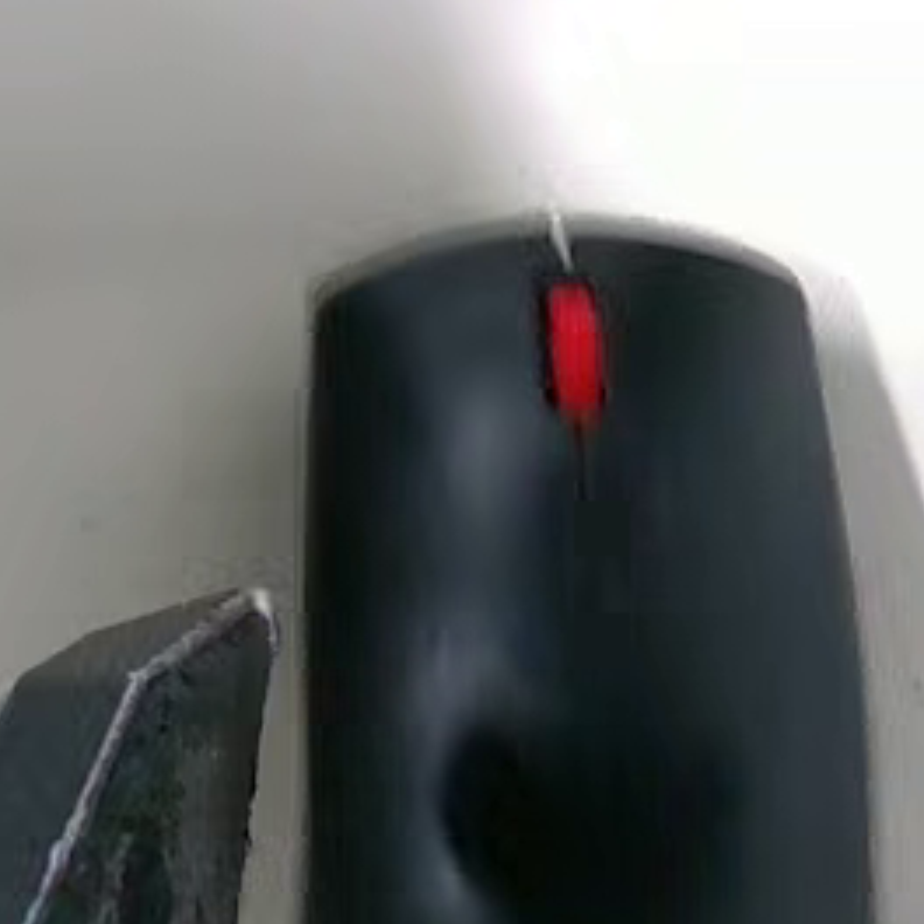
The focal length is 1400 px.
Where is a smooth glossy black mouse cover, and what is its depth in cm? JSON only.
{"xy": [575, 771], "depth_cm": 13.2}
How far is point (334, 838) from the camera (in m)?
0.14
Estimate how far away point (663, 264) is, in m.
0.15
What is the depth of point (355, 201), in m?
0.18
